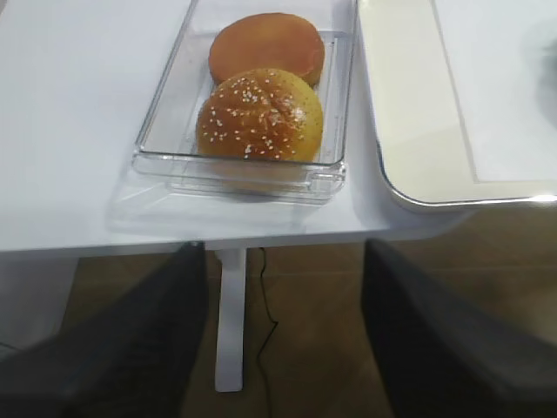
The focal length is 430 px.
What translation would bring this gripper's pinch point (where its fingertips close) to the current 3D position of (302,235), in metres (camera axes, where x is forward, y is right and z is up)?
(0.169, 0.015, -0.003)

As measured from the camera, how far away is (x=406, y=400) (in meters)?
0.086

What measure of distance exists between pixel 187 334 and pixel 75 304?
48.96 inches

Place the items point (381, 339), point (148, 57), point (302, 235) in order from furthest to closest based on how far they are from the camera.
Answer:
point (148, 57)
point (302, 235)
point (381, 339)

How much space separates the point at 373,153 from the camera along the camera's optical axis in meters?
0.316

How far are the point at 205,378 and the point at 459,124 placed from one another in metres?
0.941

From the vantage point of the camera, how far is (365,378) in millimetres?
1014

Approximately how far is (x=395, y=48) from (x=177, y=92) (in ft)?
0.626

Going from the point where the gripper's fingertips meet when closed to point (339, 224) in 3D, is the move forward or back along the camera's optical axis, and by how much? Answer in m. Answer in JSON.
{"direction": "forward", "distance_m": 0.169}

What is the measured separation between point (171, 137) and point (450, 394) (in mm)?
307

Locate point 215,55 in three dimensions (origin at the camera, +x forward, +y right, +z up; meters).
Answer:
(0.349, -0.052, 0.110)

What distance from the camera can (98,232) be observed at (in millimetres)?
302

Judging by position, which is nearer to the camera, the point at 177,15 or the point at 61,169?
the point at 61,169

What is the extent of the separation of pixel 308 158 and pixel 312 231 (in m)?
0.050

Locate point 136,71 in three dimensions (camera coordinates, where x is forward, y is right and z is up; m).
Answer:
(0.385, -0.129, 0.106)

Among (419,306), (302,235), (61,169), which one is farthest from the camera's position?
(61,169)

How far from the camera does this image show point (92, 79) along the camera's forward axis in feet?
1.264

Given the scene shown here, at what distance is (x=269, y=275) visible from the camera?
3.807 ft

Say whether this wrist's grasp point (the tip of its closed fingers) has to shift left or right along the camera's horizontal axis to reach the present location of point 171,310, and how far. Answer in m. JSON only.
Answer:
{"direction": "left", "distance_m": 0.024}

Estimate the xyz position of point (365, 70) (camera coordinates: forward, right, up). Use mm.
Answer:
(334, 67, 94)

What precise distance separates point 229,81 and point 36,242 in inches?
6.98

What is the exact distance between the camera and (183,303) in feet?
0.320

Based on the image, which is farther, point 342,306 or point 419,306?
point 342,306

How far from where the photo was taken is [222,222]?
297mm

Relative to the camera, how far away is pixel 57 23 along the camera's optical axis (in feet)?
1.417

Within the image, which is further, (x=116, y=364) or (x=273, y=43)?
(x=273, y=43)

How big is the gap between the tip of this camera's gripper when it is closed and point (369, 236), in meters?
0.180
